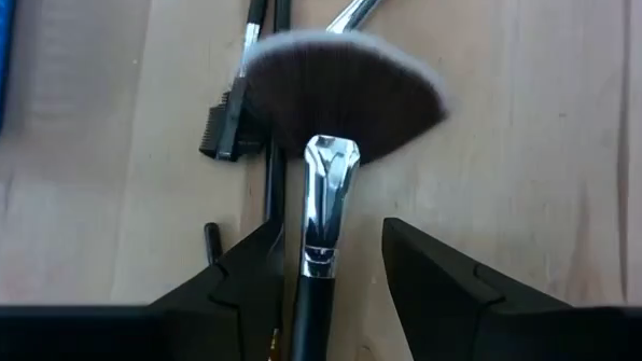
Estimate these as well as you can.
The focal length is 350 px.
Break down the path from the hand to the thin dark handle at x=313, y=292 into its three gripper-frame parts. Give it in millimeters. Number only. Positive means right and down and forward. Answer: (-7, 17, -8)
